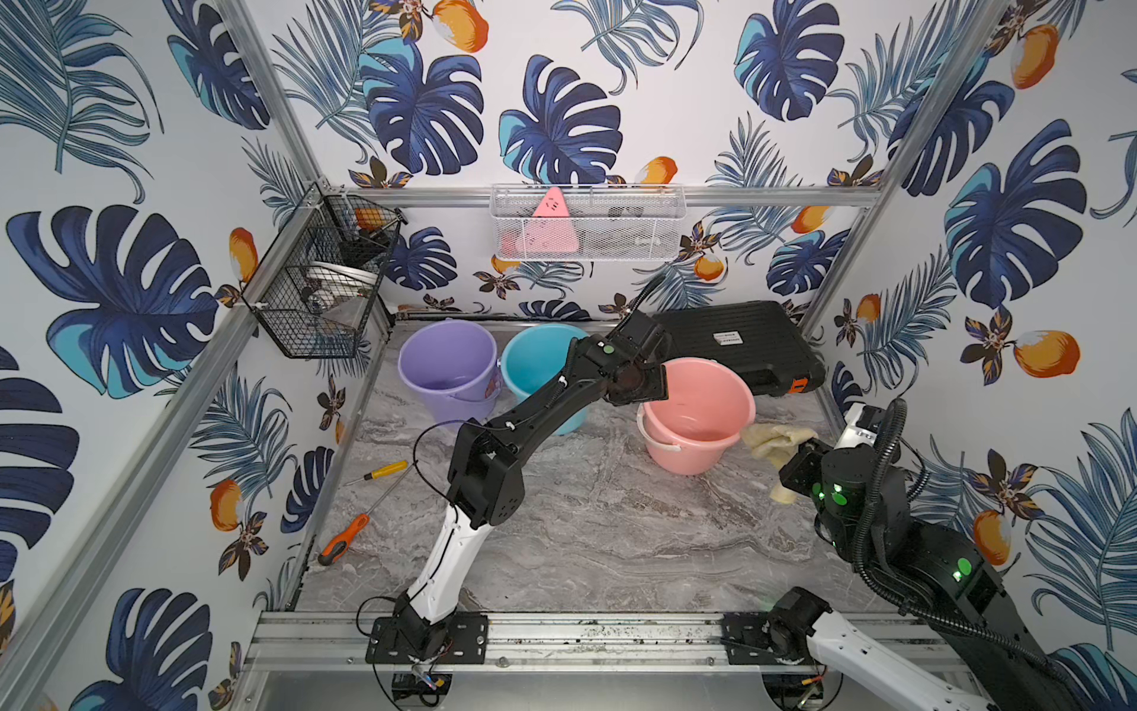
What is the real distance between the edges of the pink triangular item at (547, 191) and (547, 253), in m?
0.123
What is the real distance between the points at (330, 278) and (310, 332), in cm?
11.8
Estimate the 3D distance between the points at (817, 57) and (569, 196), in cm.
49.1
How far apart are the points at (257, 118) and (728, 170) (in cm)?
89.5
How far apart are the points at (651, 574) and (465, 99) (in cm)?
94.5
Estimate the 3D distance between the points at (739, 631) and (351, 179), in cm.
115.6
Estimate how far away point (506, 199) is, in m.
0.936
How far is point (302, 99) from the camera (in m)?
0.815
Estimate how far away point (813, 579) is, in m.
0.830
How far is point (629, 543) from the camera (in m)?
0.868
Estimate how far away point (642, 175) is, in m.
0.928
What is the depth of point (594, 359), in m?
0.647
